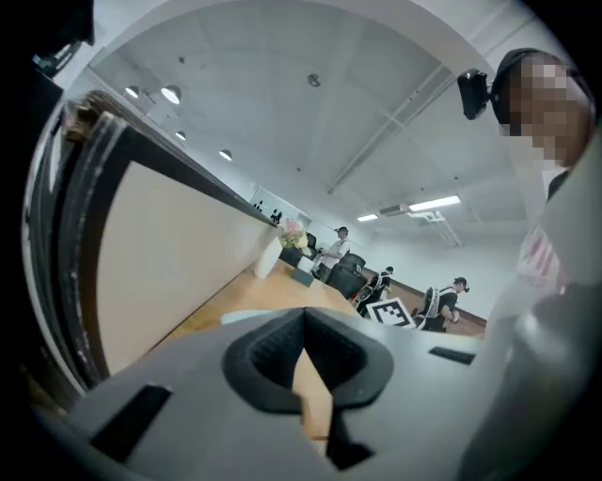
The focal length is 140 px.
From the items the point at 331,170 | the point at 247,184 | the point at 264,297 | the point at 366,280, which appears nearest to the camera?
the point at 264,297

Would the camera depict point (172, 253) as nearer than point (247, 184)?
Yes

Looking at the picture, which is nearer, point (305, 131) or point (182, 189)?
point (182, 189)

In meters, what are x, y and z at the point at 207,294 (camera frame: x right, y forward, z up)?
(-0.221, 0.286, -0.132)

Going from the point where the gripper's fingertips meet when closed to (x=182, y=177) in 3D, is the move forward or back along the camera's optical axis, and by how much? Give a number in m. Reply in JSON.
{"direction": "back", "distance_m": 0.020}

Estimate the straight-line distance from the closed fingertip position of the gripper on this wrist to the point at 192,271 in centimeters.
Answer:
18.3

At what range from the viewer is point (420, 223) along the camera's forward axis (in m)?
3.480

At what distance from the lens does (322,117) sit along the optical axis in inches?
101.10

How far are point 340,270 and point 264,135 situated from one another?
16.482 ft

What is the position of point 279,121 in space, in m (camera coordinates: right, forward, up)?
(-0.607, 3.298, 3.304)

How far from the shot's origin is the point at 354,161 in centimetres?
311.8

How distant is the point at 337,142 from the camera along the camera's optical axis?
10.140ft

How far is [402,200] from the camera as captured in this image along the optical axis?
11.261ft

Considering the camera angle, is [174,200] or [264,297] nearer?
[174,200]

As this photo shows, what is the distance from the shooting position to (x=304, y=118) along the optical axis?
2.843 m

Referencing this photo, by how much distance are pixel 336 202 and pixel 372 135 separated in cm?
359.8

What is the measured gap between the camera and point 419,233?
3731mm

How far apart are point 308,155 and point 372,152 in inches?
89.89

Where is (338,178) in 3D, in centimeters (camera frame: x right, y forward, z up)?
(120.7, 437.1, 200.0)

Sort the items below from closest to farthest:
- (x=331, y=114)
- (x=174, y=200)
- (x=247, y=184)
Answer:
(x=174, y=200) → (x=331, y=114) → (x=247, y=184)

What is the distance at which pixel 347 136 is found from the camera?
2.731 metres

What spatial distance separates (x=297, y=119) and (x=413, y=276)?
17.103 feet

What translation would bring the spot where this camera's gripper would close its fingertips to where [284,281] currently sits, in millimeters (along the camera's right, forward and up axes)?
(-103, 666, -188)

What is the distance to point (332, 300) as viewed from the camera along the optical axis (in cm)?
92.1

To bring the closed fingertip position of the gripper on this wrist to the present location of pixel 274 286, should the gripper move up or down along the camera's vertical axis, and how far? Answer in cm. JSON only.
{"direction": "down", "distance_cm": 16.7}

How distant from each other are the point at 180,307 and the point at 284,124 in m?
4.613

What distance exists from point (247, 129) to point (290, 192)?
2.900 meters
